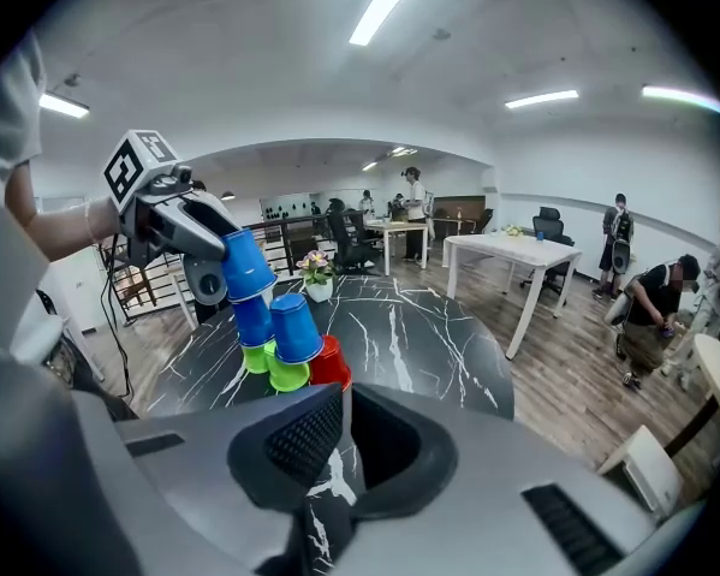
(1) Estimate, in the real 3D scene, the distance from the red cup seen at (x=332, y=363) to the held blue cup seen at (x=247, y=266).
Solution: about 17.2 cm
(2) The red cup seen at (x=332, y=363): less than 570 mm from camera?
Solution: yes
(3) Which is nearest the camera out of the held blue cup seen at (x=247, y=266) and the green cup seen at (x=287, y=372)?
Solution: the held blue cup
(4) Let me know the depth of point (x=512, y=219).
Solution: about 339.9 cm
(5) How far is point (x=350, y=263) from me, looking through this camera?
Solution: about 237.8 cm
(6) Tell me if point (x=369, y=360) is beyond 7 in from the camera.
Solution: yes
